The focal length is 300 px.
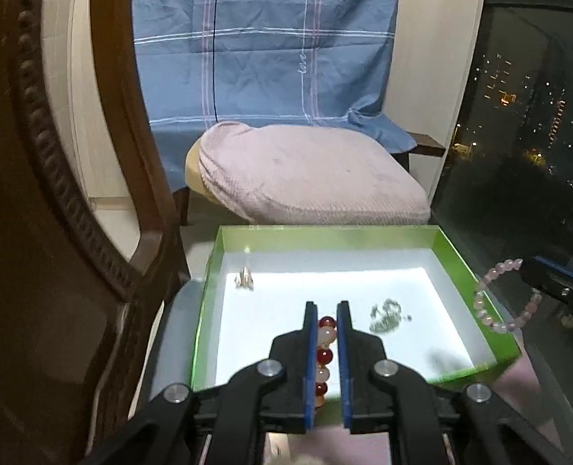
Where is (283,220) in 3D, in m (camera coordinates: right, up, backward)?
(-0.005, 0.015, -0.390)

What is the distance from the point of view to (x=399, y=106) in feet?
3.219

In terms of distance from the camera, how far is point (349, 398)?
0.225ft

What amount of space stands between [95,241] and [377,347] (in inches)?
7.00

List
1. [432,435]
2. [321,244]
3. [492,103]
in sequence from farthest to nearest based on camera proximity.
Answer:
[492,103], [321,244], [432,435]

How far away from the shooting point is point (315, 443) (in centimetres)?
20.5

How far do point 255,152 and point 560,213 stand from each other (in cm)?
83.2

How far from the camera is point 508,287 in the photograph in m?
0.788

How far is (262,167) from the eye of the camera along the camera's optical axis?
448 millimetres

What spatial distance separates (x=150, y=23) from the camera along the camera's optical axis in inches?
27.58

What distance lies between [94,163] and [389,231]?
1211 mm

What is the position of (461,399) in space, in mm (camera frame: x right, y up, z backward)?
(44, -44, -59)

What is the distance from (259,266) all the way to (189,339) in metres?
0.136

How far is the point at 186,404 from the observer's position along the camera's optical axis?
2.60 inches

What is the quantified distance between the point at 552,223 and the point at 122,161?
99.3 cm

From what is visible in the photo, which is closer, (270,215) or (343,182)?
(270,215)

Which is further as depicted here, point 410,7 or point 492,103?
point 492,103

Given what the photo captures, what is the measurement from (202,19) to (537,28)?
1083mm

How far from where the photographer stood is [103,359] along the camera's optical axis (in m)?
0.158

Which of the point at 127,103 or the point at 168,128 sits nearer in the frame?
the point at 127,103

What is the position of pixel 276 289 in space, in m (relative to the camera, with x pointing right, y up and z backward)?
(-0.012, -0.067, -0.352)

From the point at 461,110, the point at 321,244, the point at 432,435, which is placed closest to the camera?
the point at 432,435

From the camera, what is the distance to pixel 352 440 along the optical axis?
0.205 m
